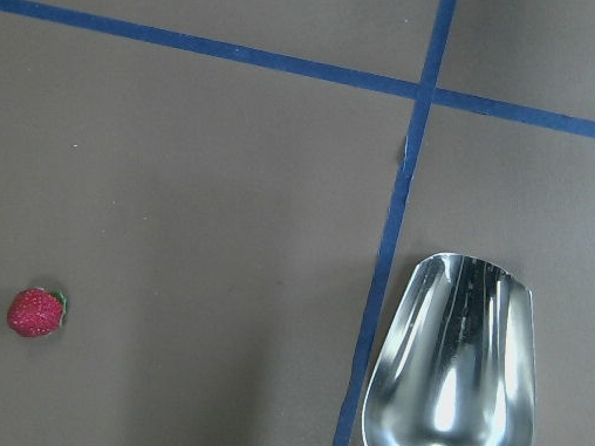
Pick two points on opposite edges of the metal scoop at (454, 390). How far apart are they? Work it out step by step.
Actual size ≈ 10.0 cm
Edges: (367, 390), (534, 390)
Size in pixels = 534 - 367 = 167 px
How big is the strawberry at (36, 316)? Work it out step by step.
Actual size ≈ 3.0 cm
Edges: (36, 288), (36, 336)
Size in pixels = 336 - 288 = 48 px
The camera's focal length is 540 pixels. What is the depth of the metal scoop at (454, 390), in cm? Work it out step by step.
Distance from the camera = focal length * actual size / size in pixels = 540 * 10.0 / 167 = 32.3 cm
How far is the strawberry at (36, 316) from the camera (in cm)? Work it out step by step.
Distance from the camera = focal length * actual size / size in pixels = 540 * 3.0 / 48 = 33.8 cm
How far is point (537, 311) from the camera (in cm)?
33.9
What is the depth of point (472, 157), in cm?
33.8
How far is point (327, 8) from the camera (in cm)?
34.2
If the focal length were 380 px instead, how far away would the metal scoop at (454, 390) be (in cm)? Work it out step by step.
Distance from the camera = focal length * actual size / size in pixels = 380 * 10.0 / 167 = 22.8 cm
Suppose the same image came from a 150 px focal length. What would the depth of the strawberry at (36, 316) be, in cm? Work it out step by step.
Distance from the camera = focal length * actual size / size in pixels = 150 * 3.0 / 48 = 9.4 cm
